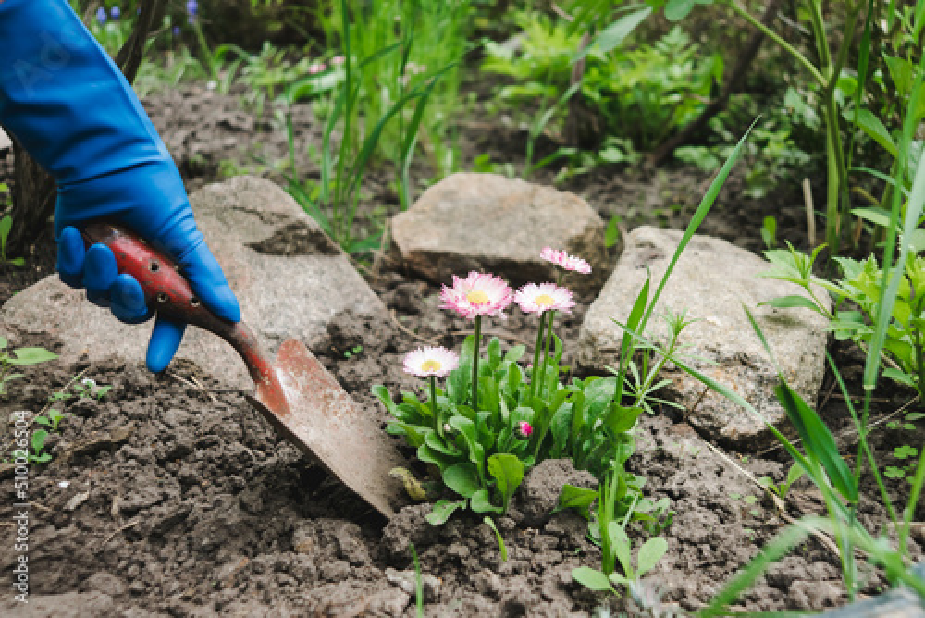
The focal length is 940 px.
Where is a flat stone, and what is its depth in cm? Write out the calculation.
Pixel: (713, 332)
Endpoints: (616, 267), (814, 398)
Apparent size = √((814 − 616)² + (398 − 267)²) = 237 px
Physical size ≈ 16.5 cm
Depth = focal length × physical size ÷ apparent size = 940 × 16.5 ÷ 237 = 65.4 cm
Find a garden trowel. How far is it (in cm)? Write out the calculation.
Pixel: (276, 380)
Endpoints: (91, 224), (402, 494)
Apparent size = √((402 − 91)² + (494 − 224)²) = 412 px
Physical size ≈ 25.0 cm
Depth = focal length × physical size ÷ apparent size = 940 × 25.0 ÷ 412 = 57.0 cm
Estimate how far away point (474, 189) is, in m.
0.889
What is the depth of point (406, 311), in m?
0.792
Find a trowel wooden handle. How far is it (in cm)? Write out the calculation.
Pixel: (174, 291)
Endpoints: (89, 224), (271, 370)
Apparent size = √((271 − 89)² + (370 − 224)²) = 233 px
Physical size ≈ 13.4 cm
Depth = focal length × physical size ÷ apparent size = 940 × 13.4 ÷ 233 = 54.1 cm
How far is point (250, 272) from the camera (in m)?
0.740
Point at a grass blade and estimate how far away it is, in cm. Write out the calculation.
Pixel: (698, 219)
Endpoints: (639, 330), (755, 119)
Apparent size = √((755 − 639)² + (330 − 119)²) = 241 px
Physical size ≈ 12.7 cm
Depth = focal length × physical size ÷ apparent size = 940 × 12.7 ÷ 241 = 49.5 cm
